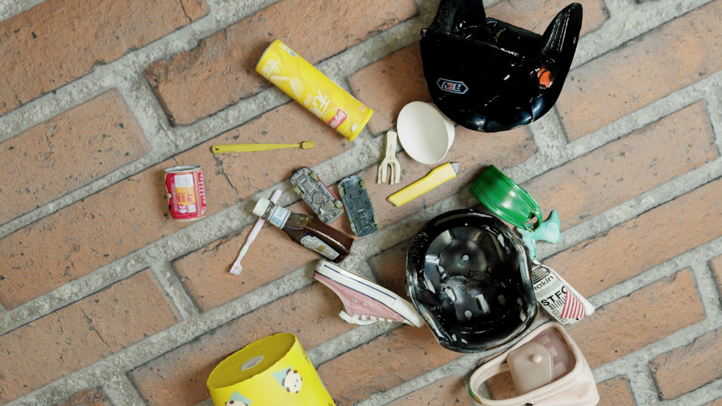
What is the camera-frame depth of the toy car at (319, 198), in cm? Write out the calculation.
Opposite edges: (295, 171), (337, 219)
Real span across the line of sight ≈ 12.0 cm
Span in pixels = √((337 − 295)² + (219 − 171)²) = 64 px
Focal length ≈ 520 px
Depth = focal length × real span ÷ span in pixels = 520 × 12.0 ÷ 64 = 97.5 cm
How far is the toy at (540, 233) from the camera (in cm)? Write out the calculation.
Opposite edges: (516, 230), (557, 211)
Real span across the line of sight ≈ 9.0 cm
Span in pixels = √((557 − 516)² + (230 − 211)²) = 45 px
Depth = focal length × real span ÷ span in pixels = 520 × 9.0 ÷ 45 = 104.0 cm
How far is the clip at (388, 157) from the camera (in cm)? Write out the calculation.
Opposite edges: (394, 131), (390, 184)
Real span across the line of sight ≈ 10.0 cm
Span in pixels = √((394 − 390)² + (184 − 131)²) = 53 px
Depth = focal length × real span ÷ span in pixels = 520 × 10.0 ÷ 53 = 98.1 cm
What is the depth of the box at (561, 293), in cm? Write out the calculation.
Opposite edges: (531, 265), (583, 317)
Real span across the line of sight ≈ 14.8 cm
Span in pixels = √((583 − 531)² + (317 − 265)²) = 74 px
Depth = focal length × real span ÷ span in pixels = 520 × 14.8 ÷ 74 = 104.0 cm
